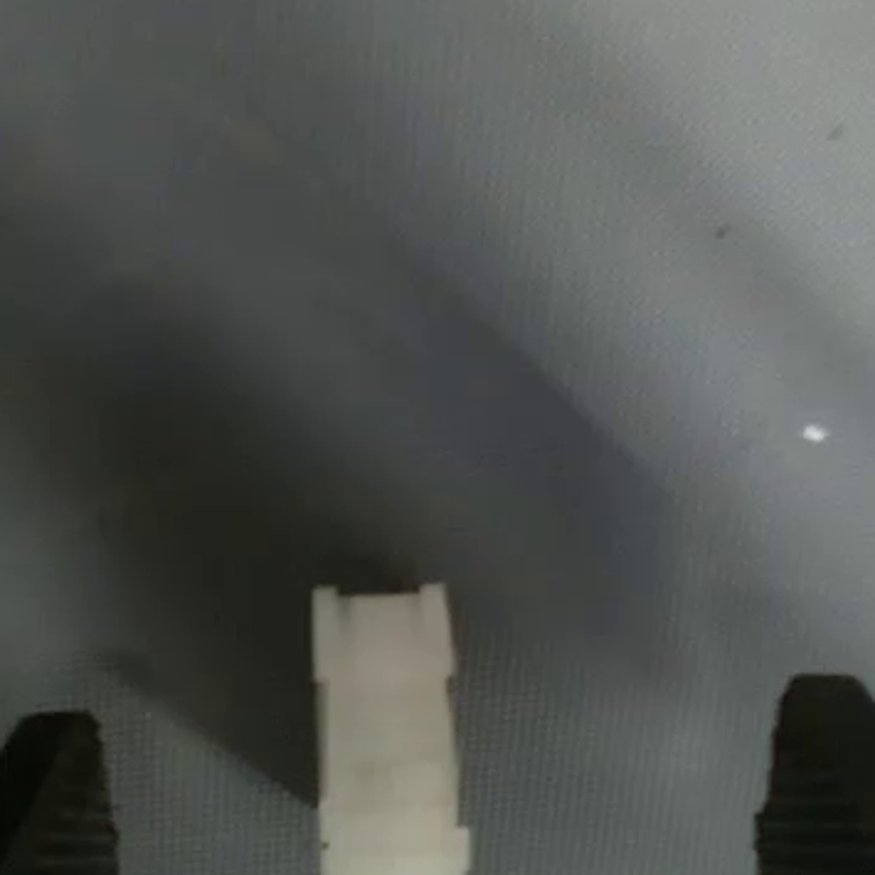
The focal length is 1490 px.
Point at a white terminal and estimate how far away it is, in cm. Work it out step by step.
Pixel: (395, 782)
Opposite edges: (318, 789), (456, 785)
Span in the image = √((456 − 318)² + (789 − 785)²) = 138 px
Physical span ≈ 1.0 cm
Distance from the camera = focal length × physical span ÷ span in the image = 1490 × 1.0 ÷ 138 = 10.8 cm
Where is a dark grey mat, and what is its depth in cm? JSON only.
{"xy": [338, 176], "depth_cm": 11.4}
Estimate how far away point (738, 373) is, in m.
0.12
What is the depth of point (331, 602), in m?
0.12
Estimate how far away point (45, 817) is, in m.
0.10
